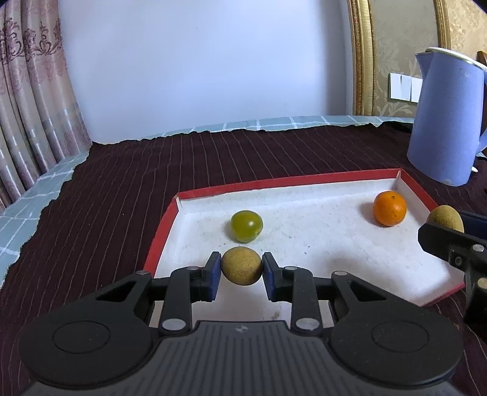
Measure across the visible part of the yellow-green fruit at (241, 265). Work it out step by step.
Physical span ~ 2.4 cm
Edges: (241, 246), (241, 285)
Span in pixels = 285 - 246 = 39 px
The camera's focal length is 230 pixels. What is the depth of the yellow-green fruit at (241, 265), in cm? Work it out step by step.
Depth = focal length * physical span / span in pixels = 230 * 2.4 / 39 = 14.2 cm
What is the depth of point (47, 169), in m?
0.703
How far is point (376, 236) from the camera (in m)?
0.222
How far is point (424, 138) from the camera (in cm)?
29.4
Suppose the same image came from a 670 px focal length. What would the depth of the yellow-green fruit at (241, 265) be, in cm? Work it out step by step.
Depth = focal length * physical span / span in pixels = 670 * 2.4 / 39 = 41.2 cm
